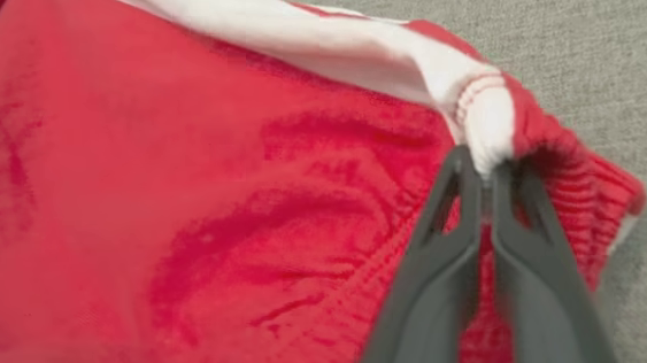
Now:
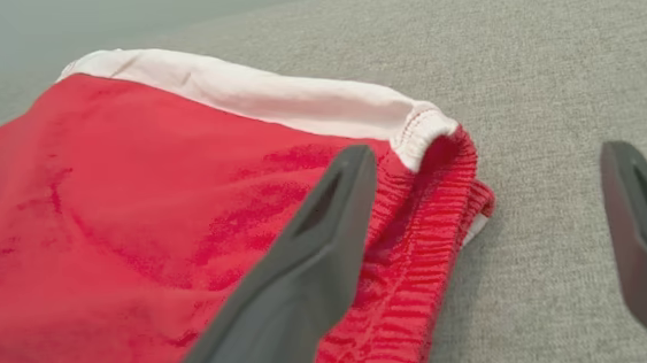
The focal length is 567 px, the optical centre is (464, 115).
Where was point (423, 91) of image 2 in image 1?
[517, 4]
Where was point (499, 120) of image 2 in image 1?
[642, 42]
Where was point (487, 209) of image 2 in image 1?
[635, 204]
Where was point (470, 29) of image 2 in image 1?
out of view
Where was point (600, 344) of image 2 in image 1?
out of view
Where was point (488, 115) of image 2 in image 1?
[624, 35]
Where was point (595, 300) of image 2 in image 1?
out of view
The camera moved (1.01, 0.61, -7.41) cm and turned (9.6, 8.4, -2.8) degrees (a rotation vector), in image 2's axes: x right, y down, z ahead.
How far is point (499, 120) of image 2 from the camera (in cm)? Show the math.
Match in image 1: (642, 42)
Lens distortion: small
Corrected for the turn = (642, 42) rotated by (-9.6, -8.4, 2.8) degrees = (554, 145)
Shift in x = 554 - 499 = 55 px
Pixels from centre = 554 - 464 = 90 px
Depth = (focal length * move right - pixels from centre * move ahead) / shift = (567 * 1.01 - 90 * (-7.41)) / 55 = (572.67 - (-666.9)) / 55 = 1239.57 / 55 = 22.5 cm
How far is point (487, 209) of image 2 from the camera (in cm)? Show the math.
Match in image 1: (635, 204)
Lens distortion: small
Corrected for the turn = (635, 204) rotated by (-9.6, -8.4, 2.8) degrees = (546, 307)
Shift in y = 307 - 209 = 98 px
Pixels from centre = 307 - 115 = 192 px
Depth = (focal length * move down - pixels from centre * move ahead) / shift = (567 * 0.61 - 192 * (-7.41)) / 98 = (345.87 - (-1422.72)) / 98 = 1768.59 / 98 = 18.0 cm
